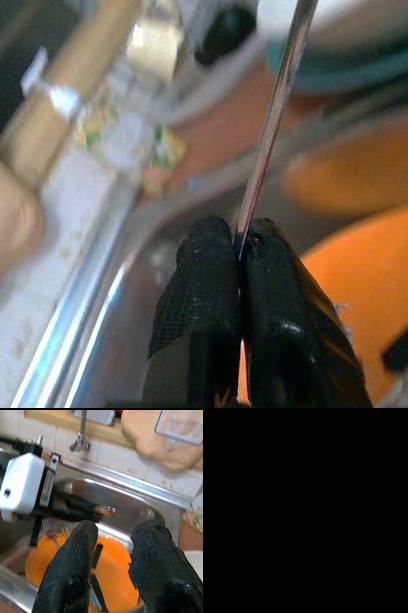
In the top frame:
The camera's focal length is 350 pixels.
Weighing the surface at (283, 250) against the surface at (93, 65) for camera distance, the nearer is the surface at (283, 250).
Depth-wise, of the surface at (56, 359) and the surface at (312, 161), the nearer is the surface at (312, 161).
From the viewpoint of this photo, the surface at (206, 274) is 6.8 cm away.
Of the pair the surface at (170, 124) and the surface at (205, 313), the one farther out is the surface at (170, 124).
A string stretched from the surface at (205, 313) to the surface at (93, 65) would measure 57.2 cm.
